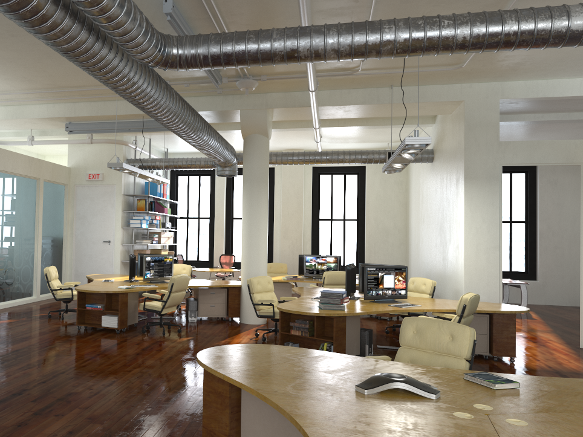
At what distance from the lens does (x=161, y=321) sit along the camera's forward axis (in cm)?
906

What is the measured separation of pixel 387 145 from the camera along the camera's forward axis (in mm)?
16475

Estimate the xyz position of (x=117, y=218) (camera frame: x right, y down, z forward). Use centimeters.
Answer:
(-460, 0, 1373)

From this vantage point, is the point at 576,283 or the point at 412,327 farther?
the point at 576,283

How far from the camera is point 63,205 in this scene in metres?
13.6

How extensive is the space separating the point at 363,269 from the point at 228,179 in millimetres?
9029

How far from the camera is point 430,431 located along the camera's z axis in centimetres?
284

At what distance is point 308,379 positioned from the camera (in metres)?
3.67

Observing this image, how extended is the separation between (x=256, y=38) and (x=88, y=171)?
1006 cm

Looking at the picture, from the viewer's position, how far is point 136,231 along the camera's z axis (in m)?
15.0

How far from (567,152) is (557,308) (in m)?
7.18

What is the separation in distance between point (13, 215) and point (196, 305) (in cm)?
482

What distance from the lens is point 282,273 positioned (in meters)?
14.6

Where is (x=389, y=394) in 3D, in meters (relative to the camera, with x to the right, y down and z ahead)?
(0.58, 1.07, 3.44)

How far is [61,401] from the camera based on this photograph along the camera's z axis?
5.01 m

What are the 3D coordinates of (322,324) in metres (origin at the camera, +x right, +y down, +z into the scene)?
(0.39, 1.43, 7.42)

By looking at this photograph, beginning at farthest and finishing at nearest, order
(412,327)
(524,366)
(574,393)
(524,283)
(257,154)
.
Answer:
(524,283)
(257,154)
(524,366)
(412,327)
(574,393)

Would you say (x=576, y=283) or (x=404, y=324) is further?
(x=576, y=283)

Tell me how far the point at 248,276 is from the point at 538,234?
984 cm

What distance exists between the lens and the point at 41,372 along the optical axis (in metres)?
5.99

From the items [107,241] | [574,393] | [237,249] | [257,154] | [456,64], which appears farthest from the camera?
[237,249]

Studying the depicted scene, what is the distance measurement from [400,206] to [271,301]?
29.9ft

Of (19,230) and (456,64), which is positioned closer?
(456,64)
